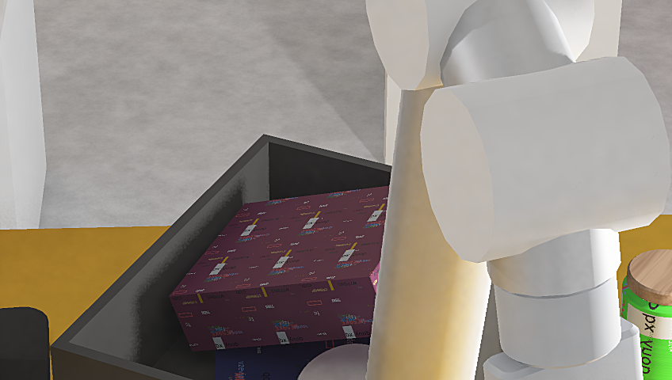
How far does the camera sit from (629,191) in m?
1.187

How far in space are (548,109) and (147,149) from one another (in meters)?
2.688

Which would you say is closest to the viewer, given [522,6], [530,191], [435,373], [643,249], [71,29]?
[530,191]

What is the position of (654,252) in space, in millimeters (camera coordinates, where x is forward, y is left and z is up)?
(1949, -295, -58)

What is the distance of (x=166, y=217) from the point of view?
362.9 centimetres

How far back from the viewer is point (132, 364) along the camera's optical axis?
1.783 m

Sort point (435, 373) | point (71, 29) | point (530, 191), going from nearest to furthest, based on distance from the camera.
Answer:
1. point (530, 191)
2. point (435, 373)
3. point (71, 29)

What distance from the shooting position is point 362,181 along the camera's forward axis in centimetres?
207.1

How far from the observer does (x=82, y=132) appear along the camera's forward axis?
152.46 inches

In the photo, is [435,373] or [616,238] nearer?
[616,238]

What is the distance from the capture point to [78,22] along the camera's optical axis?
13.927 feet

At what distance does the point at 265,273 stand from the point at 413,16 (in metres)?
0.684

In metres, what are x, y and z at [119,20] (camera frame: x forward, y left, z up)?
(4.252, 0.438, 0.342)

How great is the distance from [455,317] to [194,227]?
0.581 metres

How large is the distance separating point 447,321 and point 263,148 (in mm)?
671

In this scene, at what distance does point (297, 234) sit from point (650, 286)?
1.081 ft

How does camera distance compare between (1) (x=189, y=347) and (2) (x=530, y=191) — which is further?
(1) (x=189, y=347)

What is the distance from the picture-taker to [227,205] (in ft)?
6.704

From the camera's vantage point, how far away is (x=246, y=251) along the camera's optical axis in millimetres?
1974

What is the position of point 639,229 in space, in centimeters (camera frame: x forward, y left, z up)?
(218.5, -31.5, -4.2)

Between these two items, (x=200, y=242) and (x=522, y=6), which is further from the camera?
(x=200, y=242)

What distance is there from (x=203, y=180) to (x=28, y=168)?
390mm

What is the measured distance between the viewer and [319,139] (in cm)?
385.5
